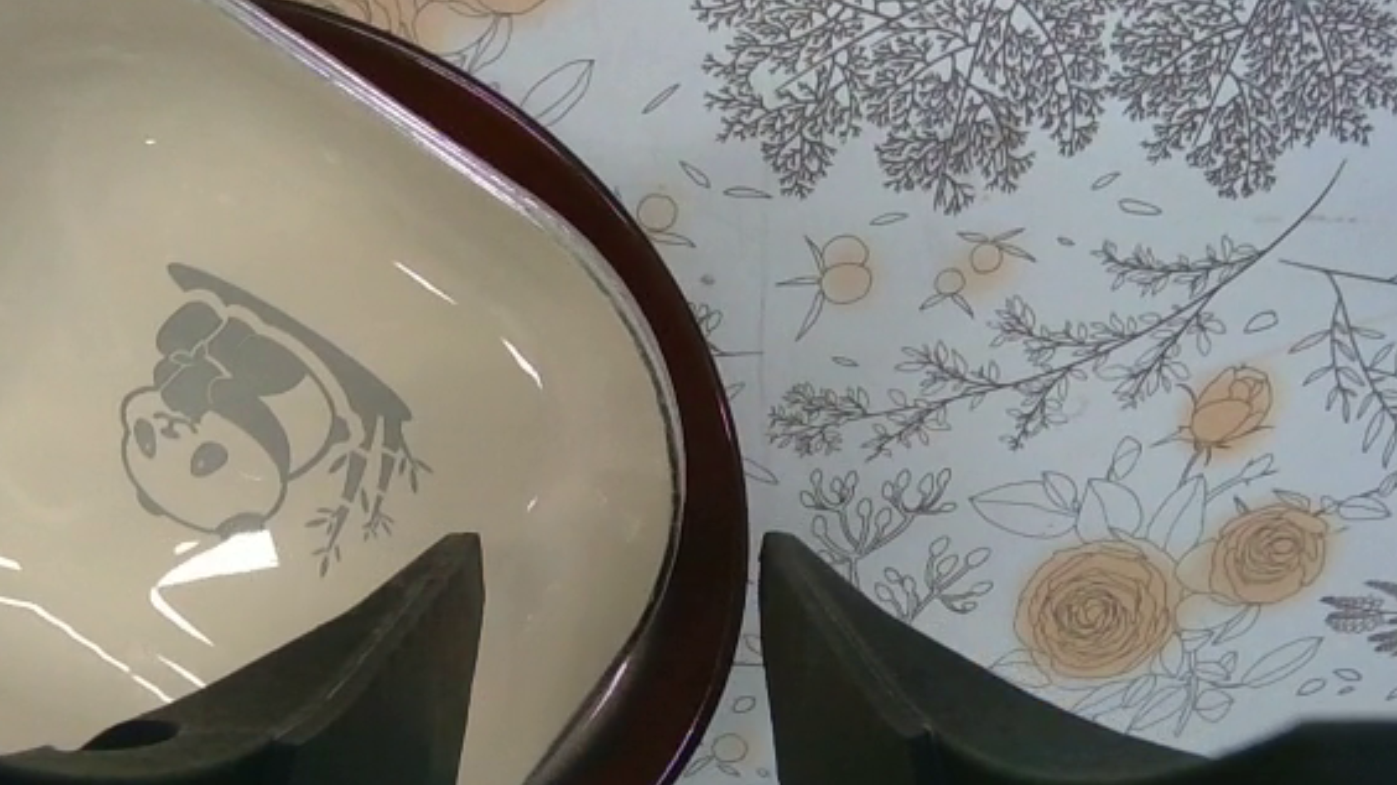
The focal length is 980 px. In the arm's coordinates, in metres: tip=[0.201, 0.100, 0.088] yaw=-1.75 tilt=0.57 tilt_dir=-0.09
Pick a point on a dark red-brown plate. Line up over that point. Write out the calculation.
Dark red-brown plate: at (640, 734)
Where the gripper would land: (620, 547)
Offset right in the image ~ 0.002 m
Offset up in the image ~ -0.056 m
Image right, in the arm's axes = (cos(yaw), sin(yaw)) = (cos(-1.75), sin(-1.75)) = (-0.178, -0.984)
Image up, in the arm's axes = (-sin(yaw), cos(yaw)) = (0.984, -0.178)
Move = offset right * image right + offset up * image up = 0.002 * (-0.178, -0.984) + (-0.056) * (0.984, -0.178) = (-0.055, 0.008) m
Target = tip + move = (0.201, 0.100) + (-0.055, 0.008) = (0.146, 0.108) m
Length of the move = sqrt((-0.055)**2 + 0.008**2) = 0.056 m
Lined up to begin with (within 0.02 m)? 0.056 >= 0.02, so no
